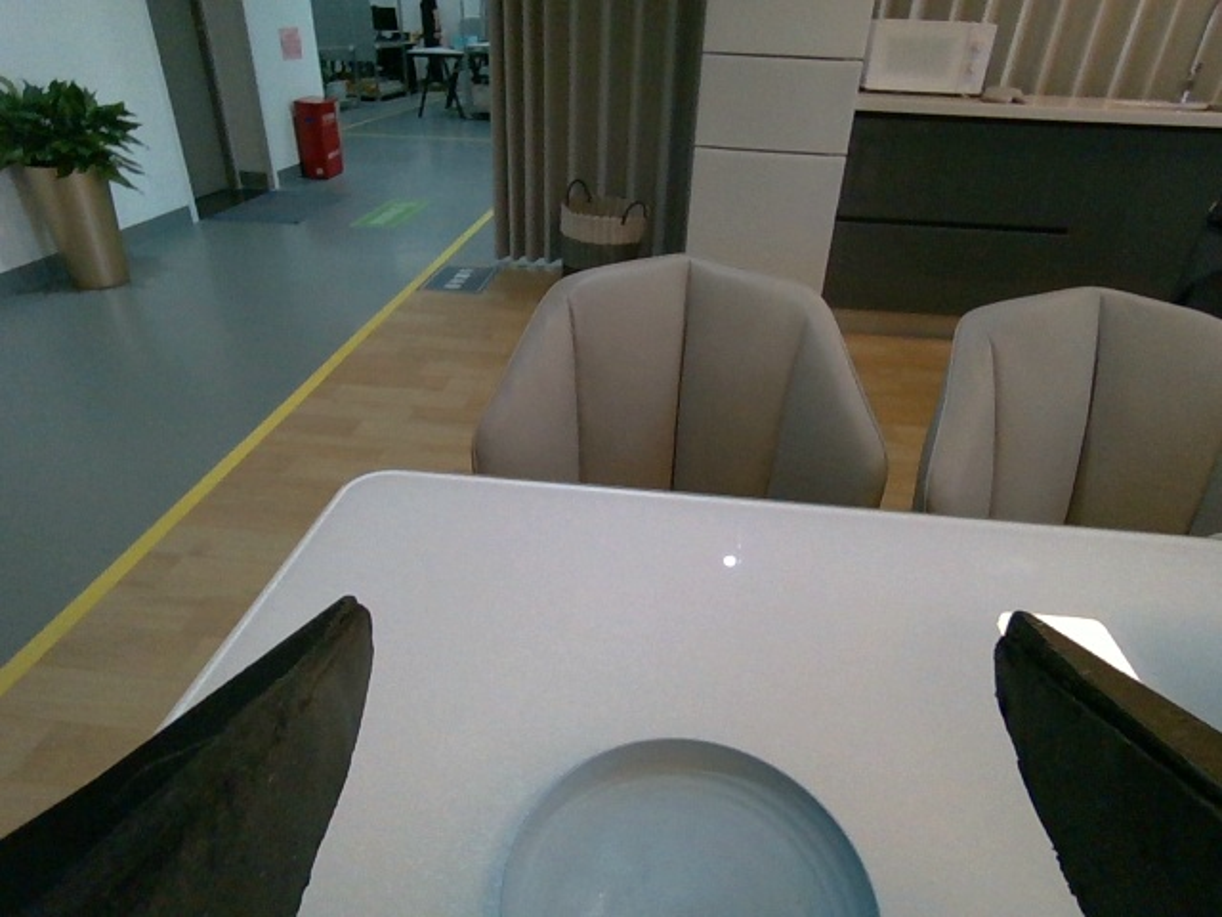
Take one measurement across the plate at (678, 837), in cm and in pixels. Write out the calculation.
Actual span ≈ 18.6 cm
Edge pixels: (520, 828), (839, 828)
Span in pixels = 839 − 520 = 319 px
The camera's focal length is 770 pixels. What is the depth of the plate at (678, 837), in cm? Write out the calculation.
Distance = focal length × actual span ÷ span in pixels = 770 × 18.6 ÷ 319 = 44.9 cm
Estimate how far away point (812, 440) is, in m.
0.873
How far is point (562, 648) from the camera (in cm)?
59.9
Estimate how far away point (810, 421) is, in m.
0.871
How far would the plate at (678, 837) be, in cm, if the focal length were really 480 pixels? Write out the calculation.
Distance = focal length × actual span ÷ span in pixels = 480 × 18.6 ÷ 319 = 28.0 cm
